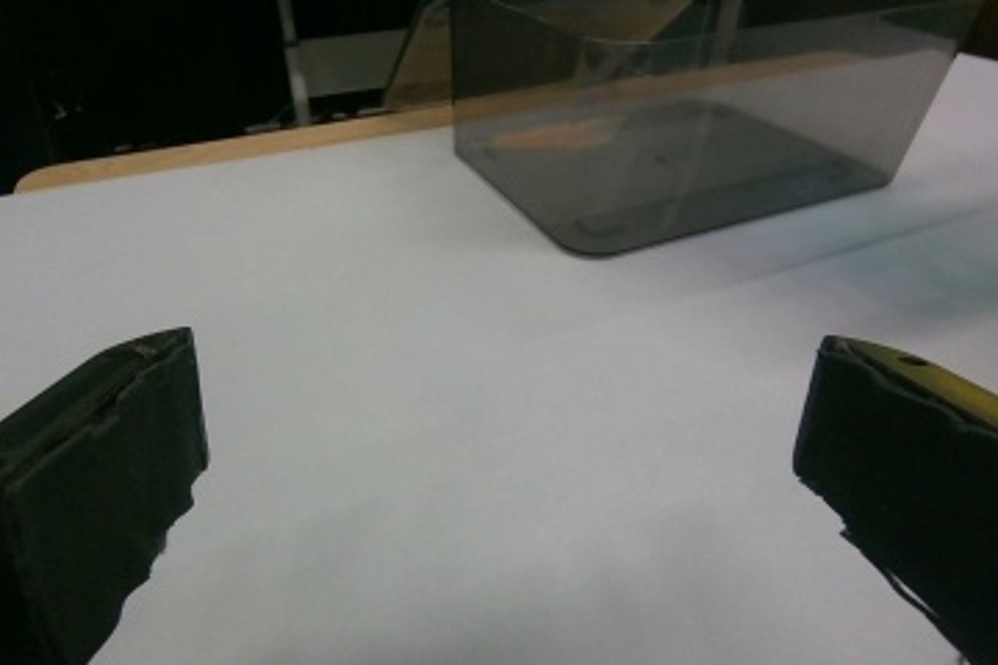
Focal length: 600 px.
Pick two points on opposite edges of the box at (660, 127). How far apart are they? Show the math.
Real size ~ 25.4 cm
Edge pixels: (456, 127), (916, 127)
Size in pixels = 916 - 456 = 460 px
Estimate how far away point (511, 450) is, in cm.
20.3
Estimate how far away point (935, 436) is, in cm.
6.1
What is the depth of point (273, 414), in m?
0.219
